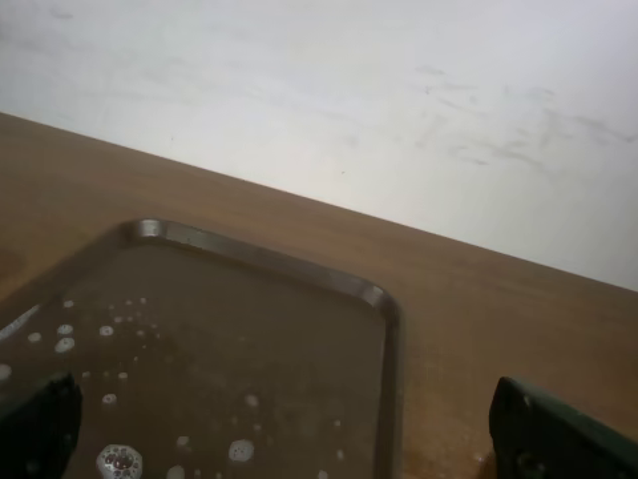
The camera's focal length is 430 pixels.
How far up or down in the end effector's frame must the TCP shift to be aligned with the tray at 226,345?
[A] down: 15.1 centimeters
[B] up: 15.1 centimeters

A

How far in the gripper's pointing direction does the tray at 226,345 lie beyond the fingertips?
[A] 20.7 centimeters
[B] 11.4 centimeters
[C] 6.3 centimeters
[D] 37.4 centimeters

A

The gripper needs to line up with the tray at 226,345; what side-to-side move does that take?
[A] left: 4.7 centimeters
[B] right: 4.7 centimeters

A

